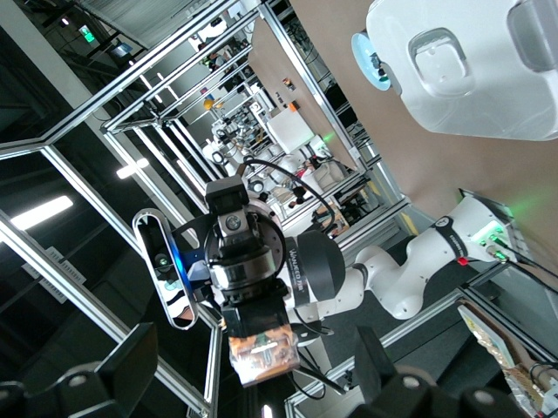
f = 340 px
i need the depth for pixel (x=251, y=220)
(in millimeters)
About 265 millimeters from the camera.
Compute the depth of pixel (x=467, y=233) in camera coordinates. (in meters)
It's roughly 0.924 meters from the lens.
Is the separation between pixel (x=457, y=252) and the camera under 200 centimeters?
Yes.
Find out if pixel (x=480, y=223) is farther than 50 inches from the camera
No.
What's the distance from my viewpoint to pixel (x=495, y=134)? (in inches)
Somewhere near 17.2 inches.
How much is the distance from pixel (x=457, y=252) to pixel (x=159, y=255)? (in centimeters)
It's about 87.2 centimeters.
